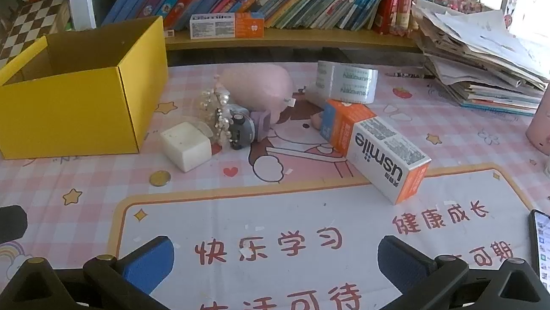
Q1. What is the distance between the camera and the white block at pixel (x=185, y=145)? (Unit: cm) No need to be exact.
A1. Approx. 35 centimetres

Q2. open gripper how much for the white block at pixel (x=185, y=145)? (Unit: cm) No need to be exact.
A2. Approx. 5 centimetres

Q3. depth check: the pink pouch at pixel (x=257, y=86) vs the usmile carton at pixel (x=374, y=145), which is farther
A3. The pink pouch

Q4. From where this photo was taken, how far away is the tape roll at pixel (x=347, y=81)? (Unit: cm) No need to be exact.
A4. Approx. 38 centimetres

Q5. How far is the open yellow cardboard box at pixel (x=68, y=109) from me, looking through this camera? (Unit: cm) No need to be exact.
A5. Approx. 32 centimetres

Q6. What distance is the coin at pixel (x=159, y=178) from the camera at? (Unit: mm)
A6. Approx. 344 millimetres

